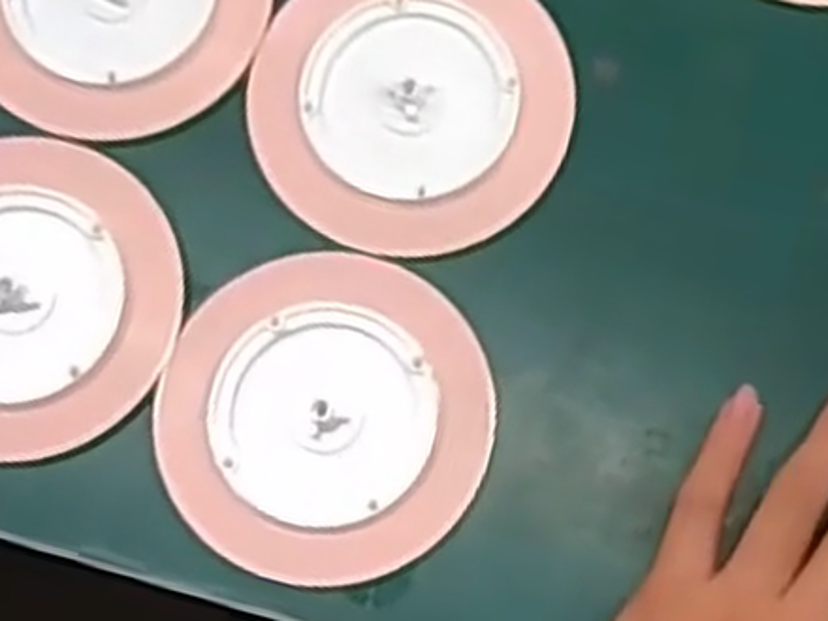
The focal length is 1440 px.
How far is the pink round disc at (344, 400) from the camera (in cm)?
43.8
